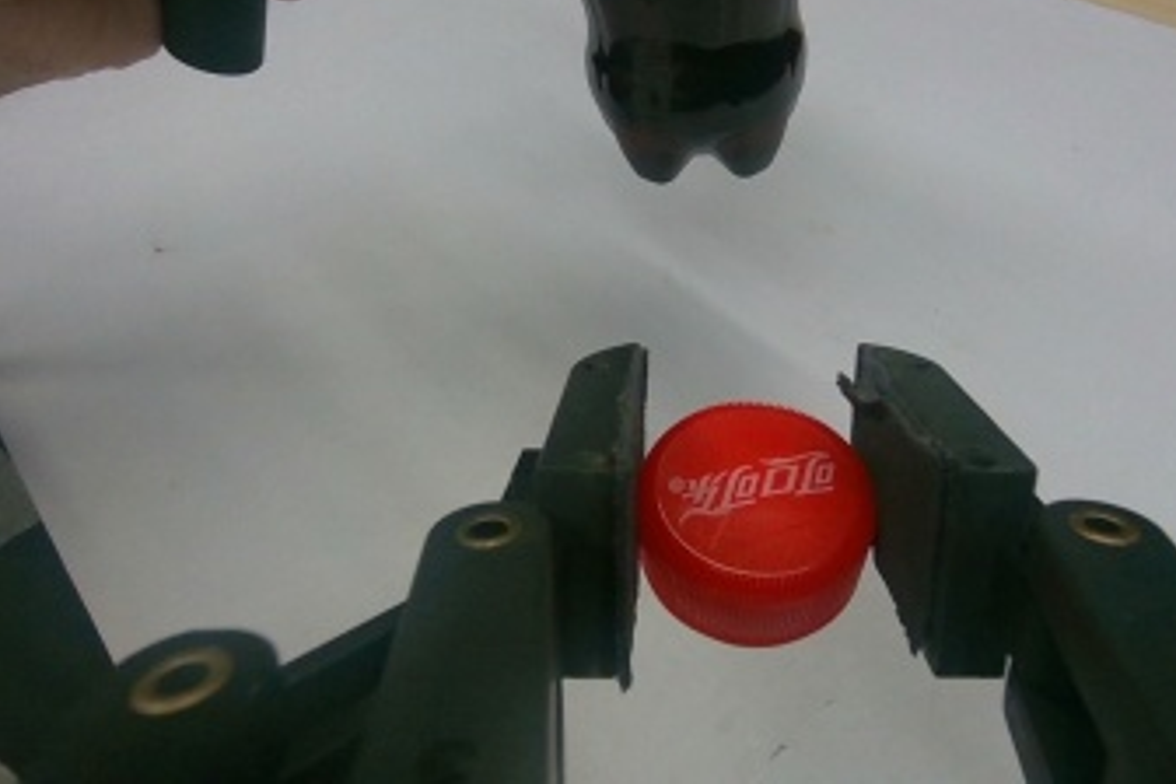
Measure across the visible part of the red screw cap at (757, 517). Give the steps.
Physical span ≈ 3.0 cm
Opposite edges: (757, 404), (757, 645)
Span in pixels = 645 − 404 = 241 px
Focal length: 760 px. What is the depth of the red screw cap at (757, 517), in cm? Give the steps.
Depth = focal length × physical span ÷ span in pixels = 760 × 3.0 ÷ 241 = 9.5 cm
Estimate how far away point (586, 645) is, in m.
0.079
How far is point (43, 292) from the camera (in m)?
0.326
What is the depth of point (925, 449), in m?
0.078
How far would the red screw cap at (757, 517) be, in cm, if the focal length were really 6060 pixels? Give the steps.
Depth = focal length × physical span ÷ span in pixels = 6060 × 3.0 ÷ 241 = 75.4 cm
